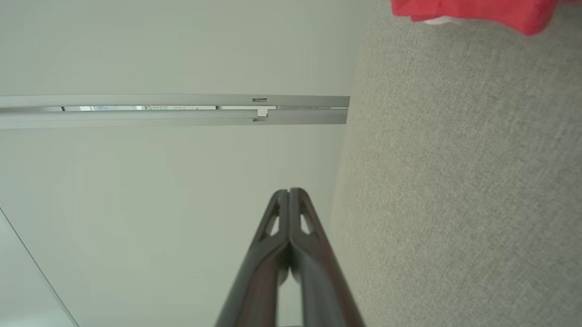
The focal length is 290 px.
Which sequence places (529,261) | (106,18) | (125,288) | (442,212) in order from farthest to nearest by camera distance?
(125,288), (106,18), (442,212), (529,261)

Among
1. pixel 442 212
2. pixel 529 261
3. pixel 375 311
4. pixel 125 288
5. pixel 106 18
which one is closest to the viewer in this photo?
pixel 529 261

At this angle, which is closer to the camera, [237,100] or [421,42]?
[421,42]

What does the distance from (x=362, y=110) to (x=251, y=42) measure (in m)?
0.369

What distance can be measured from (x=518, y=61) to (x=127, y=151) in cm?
75.8

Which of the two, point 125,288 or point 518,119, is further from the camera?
point 125,288

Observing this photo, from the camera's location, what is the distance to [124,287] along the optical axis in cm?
91.9

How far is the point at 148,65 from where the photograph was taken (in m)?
0.615

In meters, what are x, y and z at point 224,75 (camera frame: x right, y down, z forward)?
(-0.149, -0.196, 0.645)

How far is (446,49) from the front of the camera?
0.662ft

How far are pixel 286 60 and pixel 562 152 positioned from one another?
1.903 feet

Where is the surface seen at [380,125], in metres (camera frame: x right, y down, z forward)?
(0.091, -0.039, 0.301)

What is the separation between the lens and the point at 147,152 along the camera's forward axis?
2.317ft

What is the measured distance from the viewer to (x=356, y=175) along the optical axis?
0.370 meters

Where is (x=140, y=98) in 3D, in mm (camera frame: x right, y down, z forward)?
(-344, -148, 648)

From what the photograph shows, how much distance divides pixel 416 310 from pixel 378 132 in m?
0.167

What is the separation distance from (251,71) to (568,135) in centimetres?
59.5

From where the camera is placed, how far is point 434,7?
148 mm

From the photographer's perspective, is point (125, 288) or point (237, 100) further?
point (125, 288)

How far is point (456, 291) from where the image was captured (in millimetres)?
186

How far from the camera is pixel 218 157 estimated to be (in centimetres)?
73.3

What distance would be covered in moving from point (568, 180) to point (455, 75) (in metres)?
0.095

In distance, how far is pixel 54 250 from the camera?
2.704 ft
